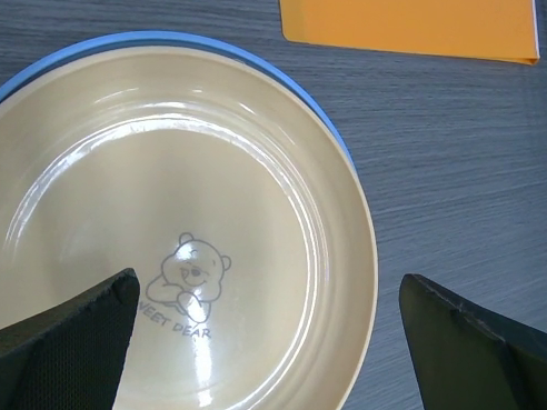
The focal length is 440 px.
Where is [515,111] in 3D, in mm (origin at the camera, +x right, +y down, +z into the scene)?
(203, -78, 364)

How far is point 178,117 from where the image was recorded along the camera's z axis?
20.2cm

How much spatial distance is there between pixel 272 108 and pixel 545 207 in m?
0.297

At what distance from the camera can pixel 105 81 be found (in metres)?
0.177

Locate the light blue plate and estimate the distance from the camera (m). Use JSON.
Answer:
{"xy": [165, 39], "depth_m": 0.185}

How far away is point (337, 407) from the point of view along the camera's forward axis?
21.2 centimetres

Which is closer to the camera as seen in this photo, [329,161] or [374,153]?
[329,161]

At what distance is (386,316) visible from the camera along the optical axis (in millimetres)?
291

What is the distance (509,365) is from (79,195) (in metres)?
0.167

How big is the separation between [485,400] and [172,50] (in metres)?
0.166

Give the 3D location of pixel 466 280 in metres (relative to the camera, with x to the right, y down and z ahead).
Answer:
(0.148, 0.058, 0.329)

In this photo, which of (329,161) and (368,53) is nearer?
(329,161)

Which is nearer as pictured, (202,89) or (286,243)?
(202,89)

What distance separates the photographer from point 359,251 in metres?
0.235

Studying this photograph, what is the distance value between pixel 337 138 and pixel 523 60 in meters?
0.241

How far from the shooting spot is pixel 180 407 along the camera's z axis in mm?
199

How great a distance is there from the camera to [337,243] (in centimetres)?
23.7

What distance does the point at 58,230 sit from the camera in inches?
7.07
